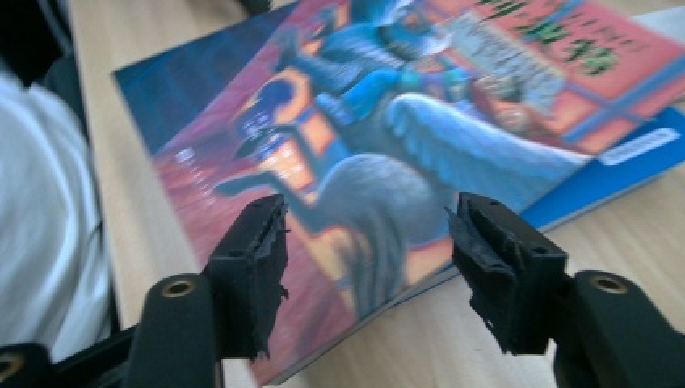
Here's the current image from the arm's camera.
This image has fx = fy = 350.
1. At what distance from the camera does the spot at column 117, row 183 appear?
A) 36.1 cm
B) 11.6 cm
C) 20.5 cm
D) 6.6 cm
C
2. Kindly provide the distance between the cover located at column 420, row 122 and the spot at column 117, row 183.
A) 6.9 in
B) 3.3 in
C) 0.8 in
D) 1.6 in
A
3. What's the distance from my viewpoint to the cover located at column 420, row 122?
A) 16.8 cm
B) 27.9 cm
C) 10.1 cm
A
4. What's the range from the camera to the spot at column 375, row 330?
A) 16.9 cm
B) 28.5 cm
A
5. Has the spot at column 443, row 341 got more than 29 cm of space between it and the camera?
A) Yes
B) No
B
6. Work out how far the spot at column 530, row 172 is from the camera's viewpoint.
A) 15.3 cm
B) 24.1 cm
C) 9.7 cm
A
